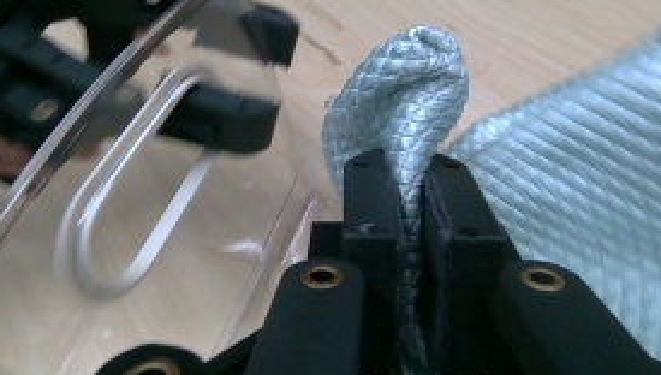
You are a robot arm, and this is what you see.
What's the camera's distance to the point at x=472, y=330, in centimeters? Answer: Its depth is about 7.6 cm.
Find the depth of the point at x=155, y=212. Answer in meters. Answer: 0.296 m, roughly.
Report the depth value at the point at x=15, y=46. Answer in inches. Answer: 6.1 in.
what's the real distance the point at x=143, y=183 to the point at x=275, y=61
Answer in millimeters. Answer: Estimated: 139 mm.
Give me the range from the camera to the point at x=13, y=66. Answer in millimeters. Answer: Around 156 mm.
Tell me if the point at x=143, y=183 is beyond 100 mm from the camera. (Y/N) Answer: Y
